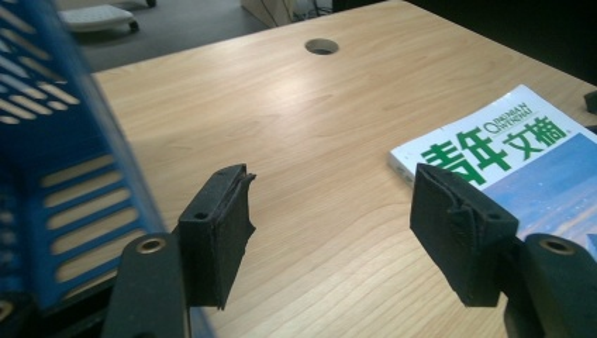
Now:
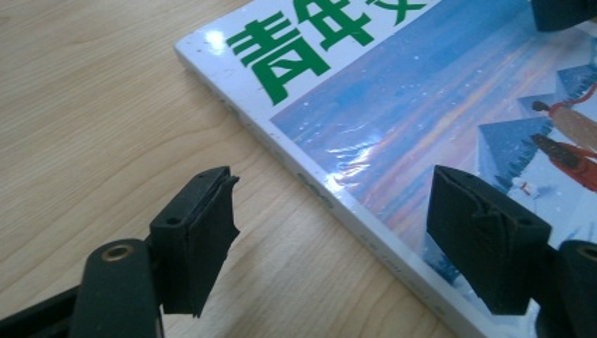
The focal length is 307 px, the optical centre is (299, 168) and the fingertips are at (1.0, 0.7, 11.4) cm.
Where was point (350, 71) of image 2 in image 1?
[499, 185]
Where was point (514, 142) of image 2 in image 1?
out of view
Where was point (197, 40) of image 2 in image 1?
[404, 151]
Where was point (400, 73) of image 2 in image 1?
[531, 192]
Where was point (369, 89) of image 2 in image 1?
[512, 199]
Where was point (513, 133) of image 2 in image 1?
out of view
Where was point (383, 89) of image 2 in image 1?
[521, 200]
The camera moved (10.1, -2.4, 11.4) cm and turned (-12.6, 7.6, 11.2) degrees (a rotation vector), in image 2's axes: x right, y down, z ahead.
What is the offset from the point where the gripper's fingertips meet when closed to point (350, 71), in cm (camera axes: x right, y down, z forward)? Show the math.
Match in image 1: (499, 185)
Lens distortion: small
Corrected for the turn = (499, 185) rotated by (12.6, -7.6, -11.2) degrees = (443, 85)
Parallax in x = 443 − 350 = 93 px
Pixels from centre = 443 − 299 = 144 px
Depth = (focal length × move right − pixels from centre × move ahead) / parallax = (307 × 10.1 − 144 × 11.4) / 93 = (3100.7 − 1641.6) / 93 = 1459.1 / 93 = 15.7 cm
Right of the camera = (x − centre x) × depth / focal length = (350 − 299) × 15.7 / 307 = 2.6 cm
Down from the camera = (y − centre y) × depth / focal length = (71 − 168) × 15.7 / 307 = -5.0 cm
Offset = (right, down, depth) − fingertips = (2.6, -5.0, 15.7) − (1.0, 0.7, 11.4) = (1.6, -5.7, 4.3) cm
Would closing now pinch that exact spot? no
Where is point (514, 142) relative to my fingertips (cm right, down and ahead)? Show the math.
Match in image 1: out of view, so can't triangulate
Estimated depth ≈ 13.3 cm
Right of the camera = (x − centre x) × depth / focal length = (514 − 299) × 13.3 / 307 = 9.3 cm
Down from the camera = (y − centre y) × depth / focal length = (142 − 168) × 13.3 / 307 = -1.1 cm
Offset = (right, down, depth) − fingertips = (9.3, -1.1, 13.3) − (1.0, 0.7, 11.4) = (8.3, -1.8, 1.9) cm
Would closing now pinch that exact spot? no
